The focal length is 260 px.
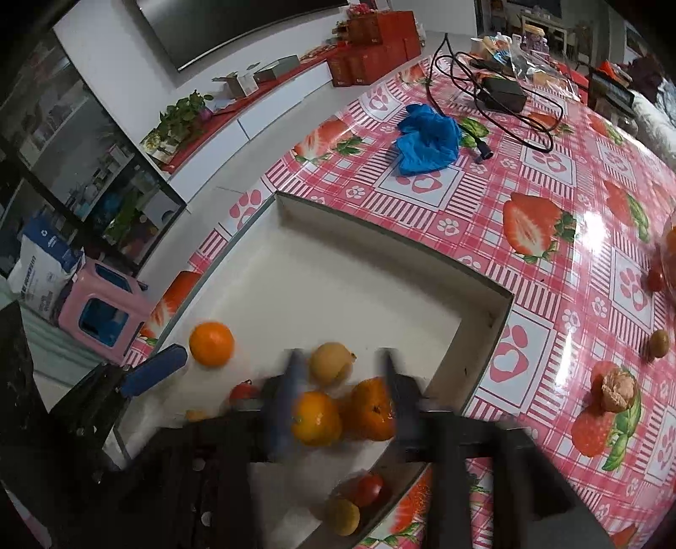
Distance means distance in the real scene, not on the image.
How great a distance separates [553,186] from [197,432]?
0.329 m

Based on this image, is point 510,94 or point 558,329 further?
point 510,94

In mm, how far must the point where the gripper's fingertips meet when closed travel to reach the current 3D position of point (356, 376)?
40

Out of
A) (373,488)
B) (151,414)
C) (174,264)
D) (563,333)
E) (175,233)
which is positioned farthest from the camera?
(175,233)

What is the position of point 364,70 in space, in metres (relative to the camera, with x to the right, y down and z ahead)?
(0.172, -1.604, 1.423)

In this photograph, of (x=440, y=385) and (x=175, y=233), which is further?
(x=175, y=233)

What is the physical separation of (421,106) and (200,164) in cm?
134.6

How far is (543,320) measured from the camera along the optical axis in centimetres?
14.5

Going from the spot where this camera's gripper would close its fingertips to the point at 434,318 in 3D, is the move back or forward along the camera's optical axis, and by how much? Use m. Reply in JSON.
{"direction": "forward", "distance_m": 0.038}

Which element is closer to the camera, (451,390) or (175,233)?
(451,390)

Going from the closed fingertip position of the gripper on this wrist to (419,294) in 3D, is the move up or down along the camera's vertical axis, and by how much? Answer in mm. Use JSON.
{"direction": "up", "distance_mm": 32}

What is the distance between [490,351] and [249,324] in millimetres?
173

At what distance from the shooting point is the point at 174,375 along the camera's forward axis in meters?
0.193

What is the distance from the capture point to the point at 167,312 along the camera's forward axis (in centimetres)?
20.2

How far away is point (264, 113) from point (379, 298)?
1667 millimetres

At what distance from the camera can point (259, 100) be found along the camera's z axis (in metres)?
1.235

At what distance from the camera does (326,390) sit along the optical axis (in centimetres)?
16.2

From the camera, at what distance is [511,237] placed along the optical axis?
0.586 feet

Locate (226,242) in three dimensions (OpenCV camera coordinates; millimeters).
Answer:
(-108, -43, 227)

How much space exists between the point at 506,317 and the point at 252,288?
192 millimetres

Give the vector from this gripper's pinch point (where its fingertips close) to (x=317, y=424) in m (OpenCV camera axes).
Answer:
(-0.013, 0.034, -0.007)

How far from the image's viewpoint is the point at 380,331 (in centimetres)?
17.3

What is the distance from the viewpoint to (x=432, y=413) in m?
0.067

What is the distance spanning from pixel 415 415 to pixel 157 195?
1.490 m

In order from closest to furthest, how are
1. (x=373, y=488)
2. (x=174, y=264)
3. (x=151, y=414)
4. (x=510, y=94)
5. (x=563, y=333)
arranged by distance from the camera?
(x=373, y=488)
(x=563, y=333)
(x=151, y=414)
(x=510, y=94)
(x=174, y=264)

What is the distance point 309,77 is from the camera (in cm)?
140.8

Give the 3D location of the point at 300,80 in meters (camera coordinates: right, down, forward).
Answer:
(-0.283, -1.436, 1.369)
